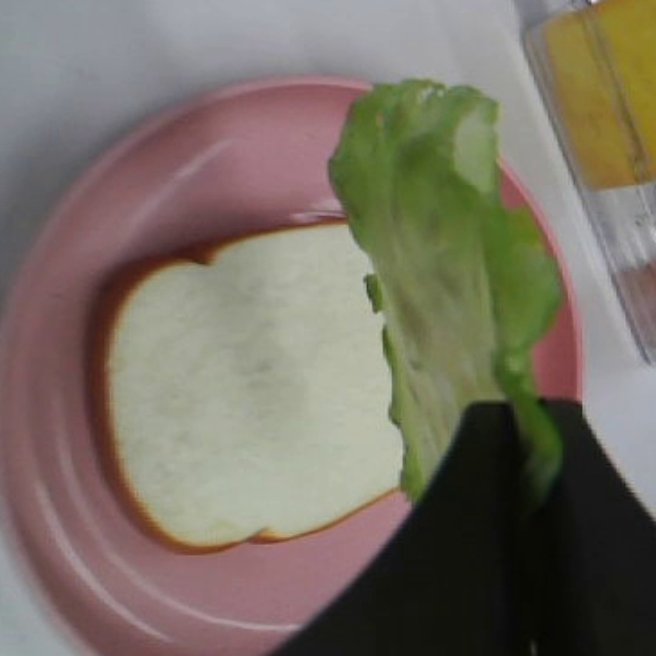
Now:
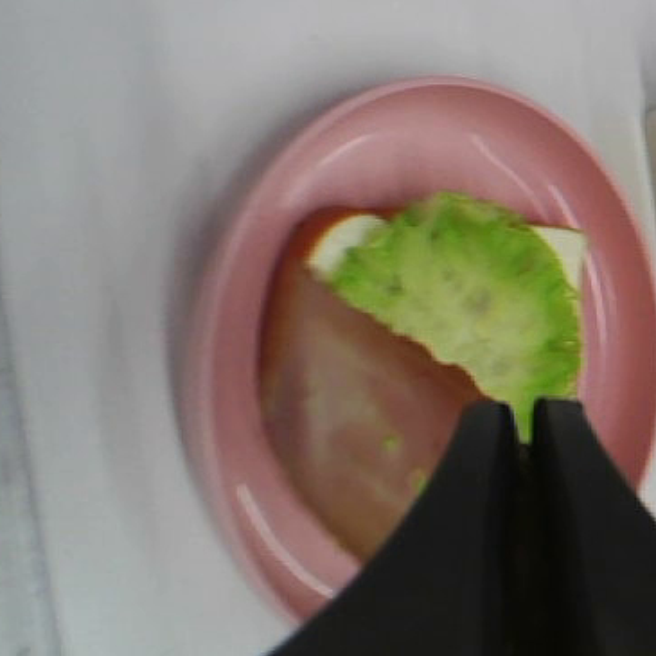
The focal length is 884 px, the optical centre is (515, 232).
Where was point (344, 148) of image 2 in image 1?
[139, 189]
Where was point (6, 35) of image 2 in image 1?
out of view
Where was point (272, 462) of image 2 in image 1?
[133, 545]
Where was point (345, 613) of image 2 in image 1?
on the gripper
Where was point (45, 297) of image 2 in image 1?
out of view
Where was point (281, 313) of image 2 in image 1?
[95, 399]
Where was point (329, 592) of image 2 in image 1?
[236, 646]
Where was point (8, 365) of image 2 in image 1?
out of view
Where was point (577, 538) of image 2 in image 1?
on the gripper
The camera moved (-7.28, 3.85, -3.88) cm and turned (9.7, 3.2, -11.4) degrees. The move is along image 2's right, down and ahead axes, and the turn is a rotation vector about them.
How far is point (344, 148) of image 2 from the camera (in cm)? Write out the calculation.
Match in image 1: (139, 189)
Lens distortion: small
With the camera's turn undone = (139, 189) rotated by (-9.7, -3.2, 11.4) degrees = (81, 258)
Shift in x = 81 - 344 = -263 px
Pixels from centre = 81 - 515 = -434 px
Depth = (focal length · move right - pixels from centre · move ahead) / shift = (884 · (-7.28) - (-434) · (-3.88)) / (-263) = (-6435.52 - 1683.92) / (-263) = -8119.44 / (-263) = 30.9 cm
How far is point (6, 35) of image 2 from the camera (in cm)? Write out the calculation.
Match in image 1: out of view, so can't triangulate
Estimated depth ≈ 25.6 cm
